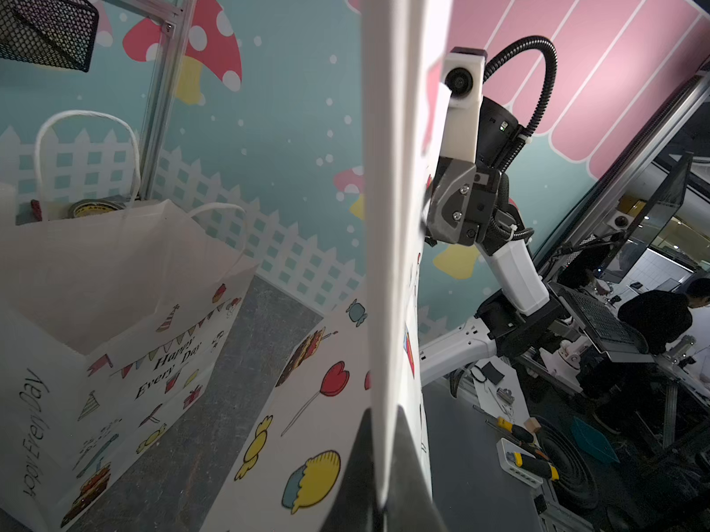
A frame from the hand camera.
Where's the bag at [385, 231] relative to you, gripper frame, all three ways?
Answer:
The displacement from the fingertips to the bag at [385, 231] in the end-effector frame is 0.1cm right, 6.4cm up and 0.3cm back.
